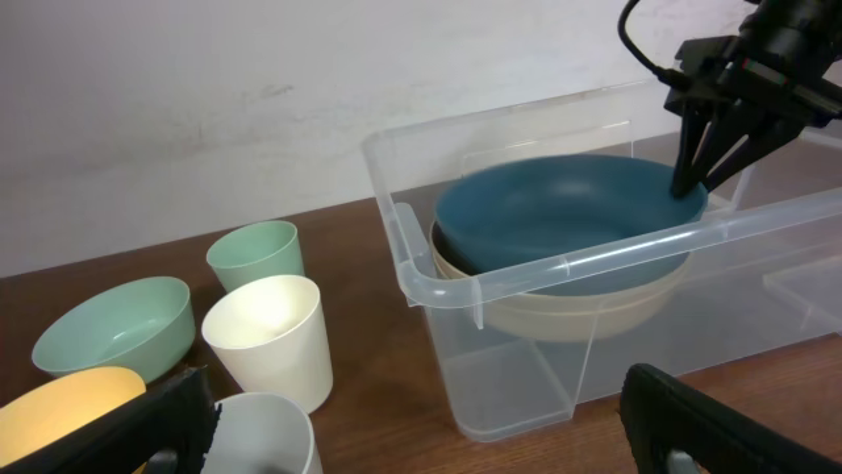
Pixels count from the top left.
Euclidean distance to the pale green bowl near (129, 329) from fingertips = 43.3 cm
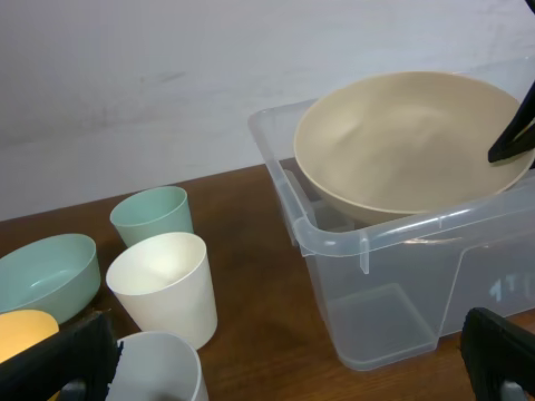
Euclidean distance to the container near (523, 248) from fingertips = 20.9 cm
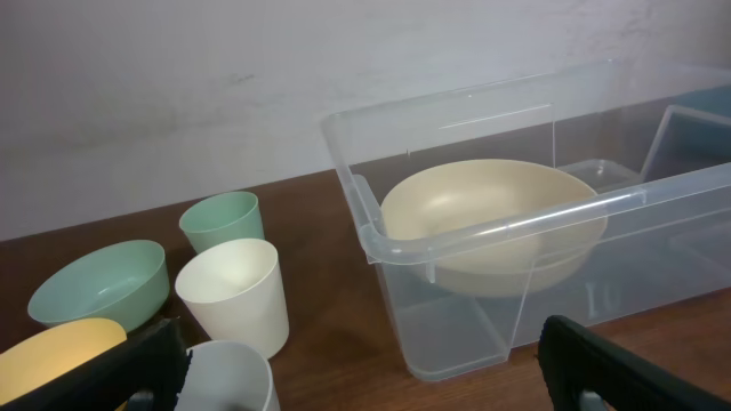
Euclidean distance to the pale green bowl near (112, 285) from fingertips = 43.5 cm
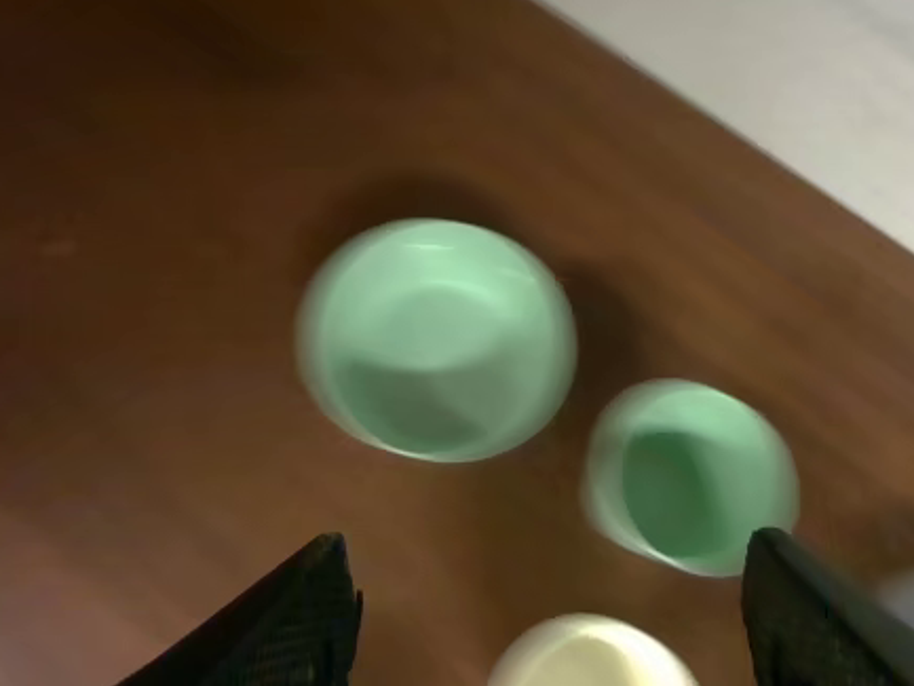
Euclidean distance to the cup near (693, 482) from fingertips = 25.8 cm
